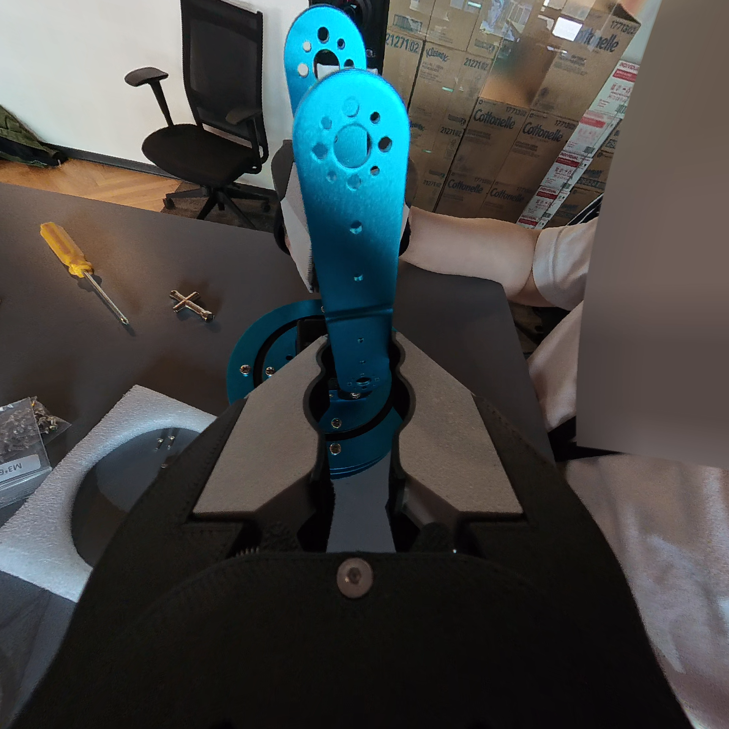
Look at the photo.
> How far apart, point to point, are point 702,587 and point 377,37, in millimetres? Use a full sentence.
Going straight from point 702,587 to point 377,37 covers 375 millimeters.
> Looking at this photo, what's the depth of point 547,147, in millimetres? Use a full sentence.
Measured from the camera, point 547,147 is 2117 millimeters away.
> Give me the depth of point 598,470. Report lengths in millimetres. Use a full sentence.
The scene depth at point 598,470 is 250 millimeters.
> i need the depth for point 646,5
Report lengths in millimetres. Use a full sentence.
The range from the camera to point 646,5 is 1589 millimeters.
> Work out how far point 702,587 is from the camera's viewpoint. Report lengths in millimetres. Use a full sentence.
Measured from the camera, point 702,587 is 180 millimeters away.
> Is point 475,264 farther from the camera than point 377,37? Yes or no?
Yes
> Range to point 383,37, in millimetres? Use a full sentence.
Point 383,37 has a depth from the camera of 180 millimeters.
